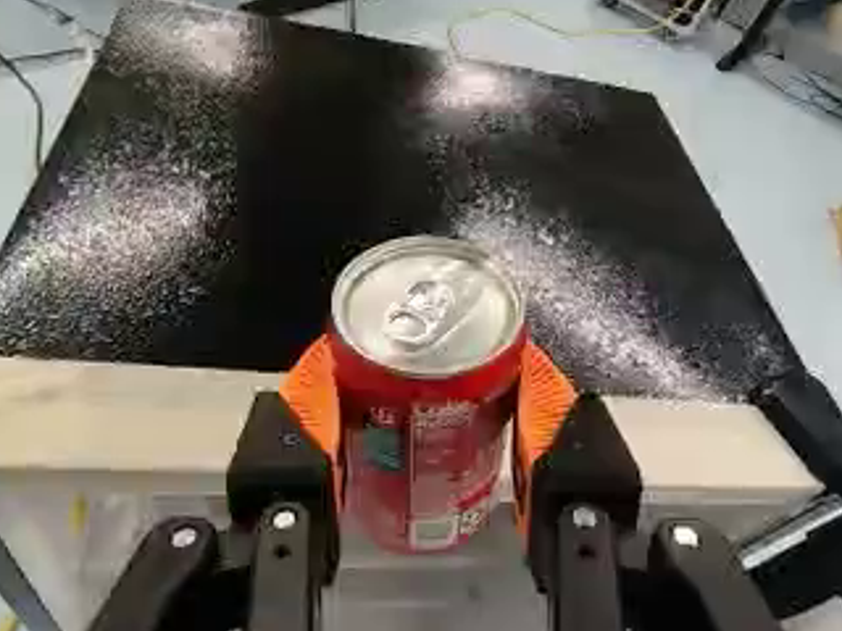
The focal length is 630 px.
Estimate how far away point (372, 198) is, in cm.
40.5
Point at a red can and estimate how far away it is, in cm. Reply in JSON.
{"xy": [424, 316], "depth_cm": 18.6}
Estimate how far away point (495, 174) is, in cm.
45.7
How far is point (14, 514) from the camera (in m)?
0.29
